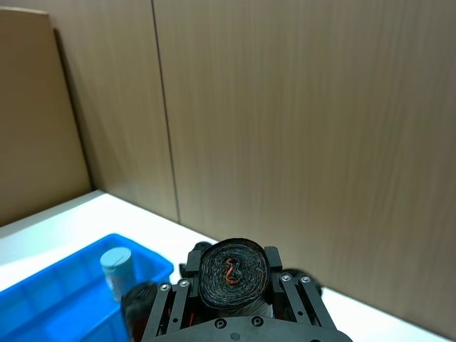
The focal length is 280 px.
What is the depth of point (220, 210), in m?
0.592
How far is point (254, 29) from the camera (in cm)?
42.0
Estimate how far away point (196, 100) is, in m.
0.535
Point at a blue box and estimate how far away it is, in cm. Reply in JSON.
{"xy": [43, 313], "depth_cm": 45.0}
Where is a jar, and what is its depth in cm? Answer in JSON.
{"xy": [115, 270], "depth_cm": 44.1}
